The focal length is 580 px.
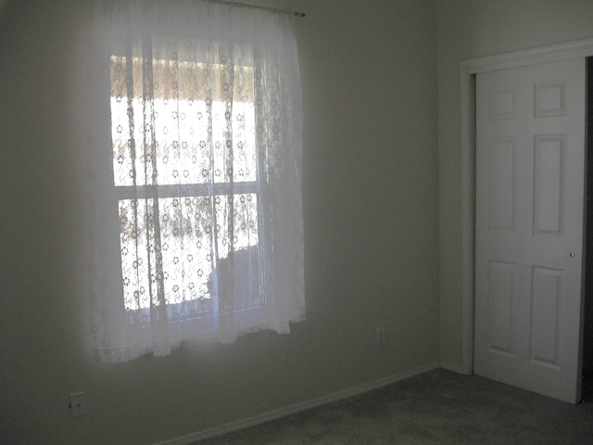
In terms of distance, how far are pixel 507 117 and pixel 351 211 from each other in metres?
1.19

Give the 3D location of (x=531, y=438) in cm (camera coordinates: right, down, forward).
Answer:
(127, 117, 314)

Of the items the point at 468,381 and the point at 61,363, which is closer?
the point at 61,363

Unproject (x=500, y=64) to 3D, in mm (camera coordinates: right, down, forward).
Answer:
(1336, -1033, 3807)

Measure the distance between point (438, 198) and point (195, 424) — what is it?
2.30 meters

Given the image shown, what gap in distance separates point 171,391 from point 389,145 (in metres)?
2.12

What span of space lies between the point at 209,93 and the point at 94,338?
1.37 m

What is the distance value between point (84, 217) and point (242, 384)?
1327 millimetres

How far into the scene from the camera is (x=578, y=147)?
11.3 feet

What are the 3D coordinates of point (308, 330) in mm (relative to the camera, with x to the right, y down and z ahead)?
(72, 676, 3645)

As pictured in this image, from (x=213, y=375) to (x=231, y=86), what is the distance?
1597 millimetres

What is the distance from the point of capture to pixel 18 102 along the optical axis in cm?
264

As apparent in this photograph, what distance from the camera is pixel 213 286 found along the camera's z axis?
123 inches

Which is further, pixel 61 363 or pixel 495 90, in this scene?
pixel 495 90

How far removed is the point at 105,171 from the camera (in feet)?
9.19

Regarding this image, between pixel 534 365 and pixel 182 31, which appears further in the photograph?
pixel 534 365

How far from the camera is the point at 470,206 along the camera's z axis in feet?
13.3

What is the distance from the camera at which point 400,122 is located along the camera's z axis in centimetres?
404

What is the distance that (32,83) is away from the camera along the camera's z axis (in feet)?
8.77

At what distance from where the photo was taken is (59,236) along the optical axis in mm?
2766

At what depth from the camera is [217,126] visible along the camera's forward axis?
3088 millimetres
